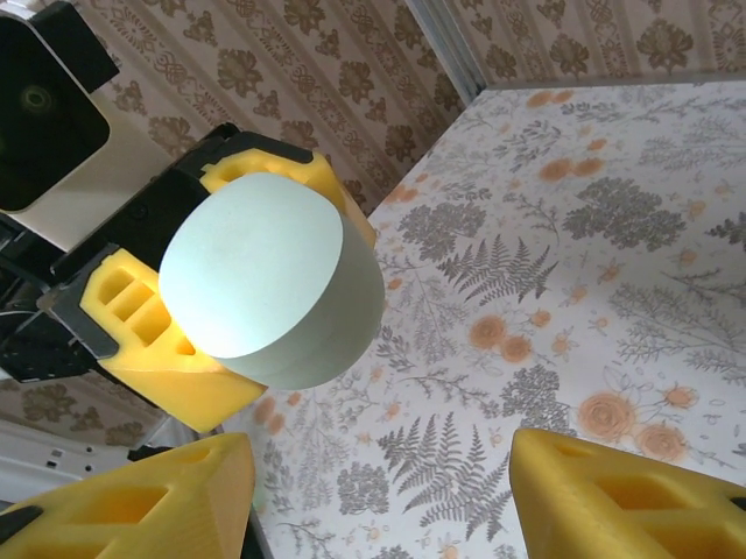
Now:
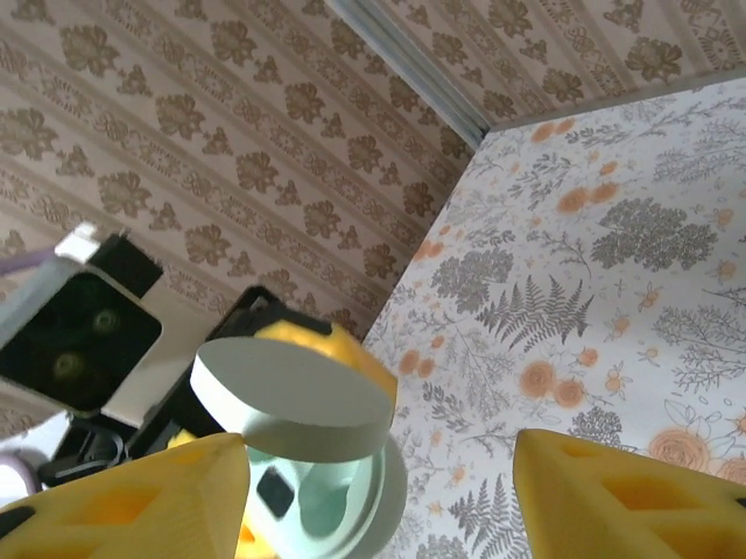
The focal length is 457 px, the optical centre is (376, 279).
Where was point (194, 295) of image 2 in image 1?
hidden
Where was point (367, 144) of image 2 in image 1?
[361, 72]
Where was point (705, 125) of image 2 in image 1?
[698, 119]
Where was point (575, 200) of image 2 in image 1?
[557, 170]
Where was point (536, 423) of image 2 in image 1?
[479, 373]
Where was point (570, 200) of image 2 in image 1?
[553, 169]
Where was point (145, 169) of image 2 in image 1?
[114, 37]
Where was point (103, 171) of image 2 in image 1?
hidden
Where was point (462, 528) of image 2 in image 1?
[387, 459]
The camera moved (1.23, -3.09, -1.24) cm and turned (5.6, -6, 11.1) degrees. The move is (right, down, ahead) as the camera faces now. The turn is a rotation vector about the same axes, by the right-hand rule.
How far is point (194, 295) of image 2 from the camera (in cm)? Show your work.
Same point in image 1: hidden, so can't triangulate
Depth ≈ 72.0 cm
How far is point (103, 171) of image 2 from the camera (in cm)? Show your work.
Same point in image 1: hidden, so can't triangulate
Depth ≈ 64.2 cm
